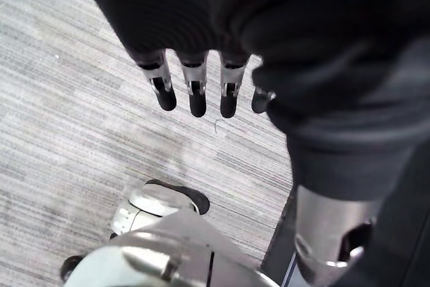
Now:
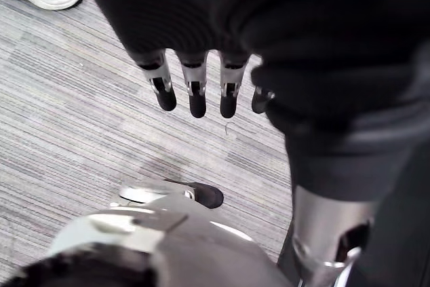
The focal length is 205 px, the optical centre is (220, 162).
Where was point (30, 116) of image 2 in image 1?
[6, 114]
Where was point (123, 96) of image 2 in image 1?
[104, 92]
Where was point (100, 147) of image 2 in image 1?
[83, 147]
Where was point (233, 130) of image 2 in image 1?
[223, 128]
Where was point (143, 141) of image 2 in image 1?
[128, 140]
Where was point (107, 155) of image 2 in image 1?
[90, 155]
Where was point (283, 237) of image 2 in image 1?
[271, 235]
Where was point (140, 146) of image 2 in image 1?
[125, 145]
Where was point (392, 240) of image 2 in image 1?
[376, 242]
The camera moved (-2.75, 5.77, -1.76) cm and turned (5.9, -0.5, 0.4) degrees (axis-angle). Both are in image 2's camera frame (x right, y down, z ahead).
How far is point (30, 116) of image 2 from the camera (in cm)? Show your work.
Match in image 1: (6, 114)
Lens distortion: small
Without the rotation = (6, 114) rotated by (-5.9, 0.5, -0.4) degrees = (13, 138)
Parallax in y = 138 - 116 = 22 px
Pixels from centre = 138 - 162 = -24 px
Depth = (focal length · move down - pixels from centre · move ahead) / parallax = (205 · 5.77 - (-24) · (-1.76)) / 22 = (1182.85 - 42.24) / 22 = 1140.61 / 22 = 51.8 cm
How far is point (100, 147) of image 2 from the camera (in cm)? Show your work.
Match in image 1: (83, 147)
Lens distortion: small
Without the rotation = (83, 147) rotated by (-5.9, 0.5, -0.4) degrees = (86, 169)
Parallax in y = 169 - 147 = 22 px
Pixels from centre = 169 - 162 = 7 px
Depth = (focal length · move down - pixels from centre · move ahead) / parallax = (205 · 5.77 - 7 · (-1.76)) / 22 = (1182.85 - (-12.32)) / 22 = 1195.17 / 22 = 54.3 cm
